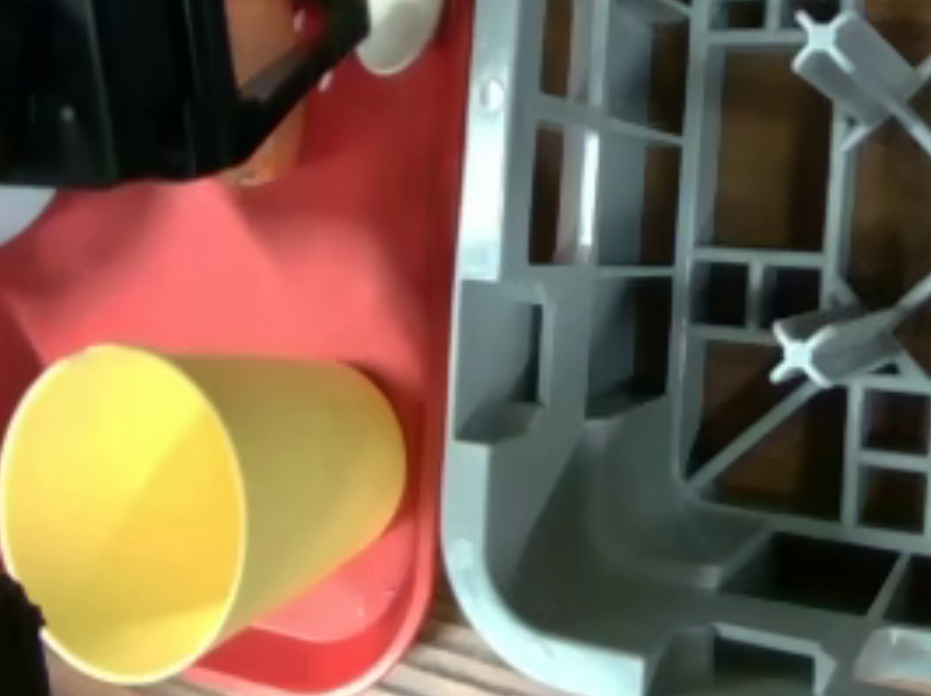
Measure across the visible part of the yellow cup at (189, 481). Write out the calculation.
Real size ~ 7.3 cm
Opposite edges: (101, 346), (272, 606)
Apparent size = sqrt((272 - 101)**2 + (606 - 346)**2) = 311 px
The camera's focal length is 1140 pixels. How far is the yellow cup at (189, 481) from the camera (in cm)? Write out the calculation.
Distance from the camera = focal length * real size / apparent size = 1140 * 7.3 / 311 = 26.8 cm
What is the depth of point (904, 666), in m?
0.196
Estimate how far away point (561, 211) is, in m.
0.231
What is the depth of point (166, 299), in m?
0.360
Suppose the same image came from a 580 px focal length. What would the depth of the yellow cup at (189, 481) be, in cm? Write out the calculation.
Distance from the camera = focal length * real size / apparent size = 580 * 7.3 / 311 = 13.6 cm
